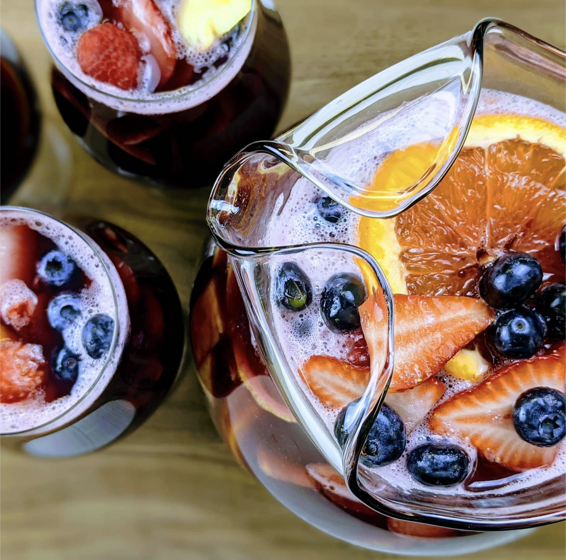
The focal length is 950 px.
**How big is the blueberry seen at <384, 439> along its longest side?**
15mm

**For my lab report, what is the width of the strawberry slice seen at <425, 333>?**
21mm

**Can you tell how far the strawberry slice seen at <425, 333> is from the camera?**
246mm

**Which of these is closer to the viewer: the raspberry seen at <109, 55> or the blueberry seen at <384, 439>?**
the blueberry

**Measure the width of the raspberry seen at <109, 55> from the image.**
17mm

